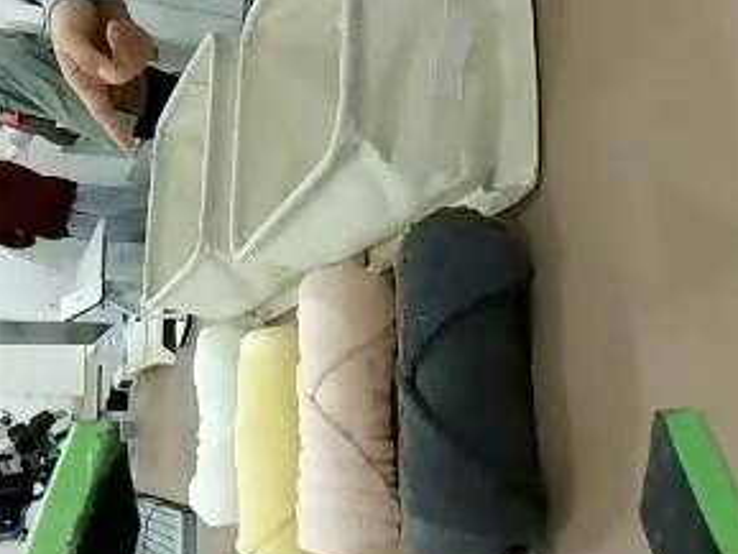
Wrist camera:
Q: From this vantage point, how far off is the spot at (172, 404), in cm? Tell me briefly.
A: 247.3 centimeters.
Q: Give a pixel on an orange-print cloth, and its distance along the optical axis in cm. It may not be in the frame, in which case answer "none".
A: none
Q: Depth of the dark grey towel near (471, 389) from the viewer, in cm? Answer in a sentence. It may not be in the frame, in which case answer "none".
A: The dark grey towel near (471, 389) sits about 50.2 centimeters away.
